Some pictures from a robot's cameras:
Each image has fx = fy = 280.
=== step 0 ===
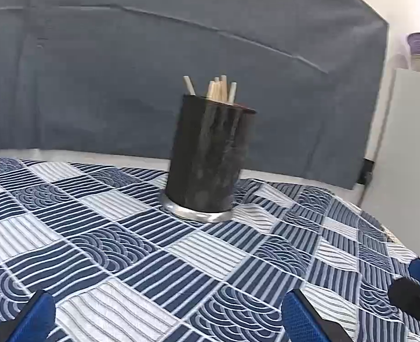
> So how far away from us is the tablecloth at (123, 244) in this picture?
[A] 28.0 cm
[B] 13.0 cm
A
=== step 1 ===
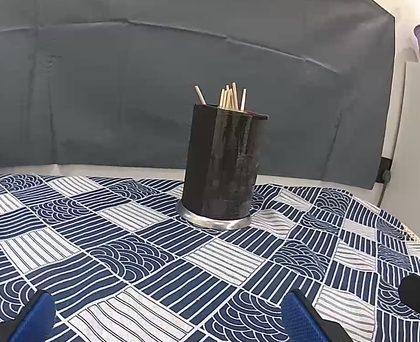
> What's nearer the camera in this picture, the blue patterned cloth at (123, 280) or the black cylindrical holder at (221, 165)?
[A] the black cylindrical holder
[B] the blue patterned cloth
B
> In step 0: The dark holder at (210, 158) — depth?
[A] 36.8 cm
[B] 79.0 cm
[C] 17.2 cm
A
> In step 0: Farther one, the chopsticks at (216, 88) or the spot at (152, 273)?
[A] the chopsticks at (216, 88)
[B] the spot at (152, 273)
A
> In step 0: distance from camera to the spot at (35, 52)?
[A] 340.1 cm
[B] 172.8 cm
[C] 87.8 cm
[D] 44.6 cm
D
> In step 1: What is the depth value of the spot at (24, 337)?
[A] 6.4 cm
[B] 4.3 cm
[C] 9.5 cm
A
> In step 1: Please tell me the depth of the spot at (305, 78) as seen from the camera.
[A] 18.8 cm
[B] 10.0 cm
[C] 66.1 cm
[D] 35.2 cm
C
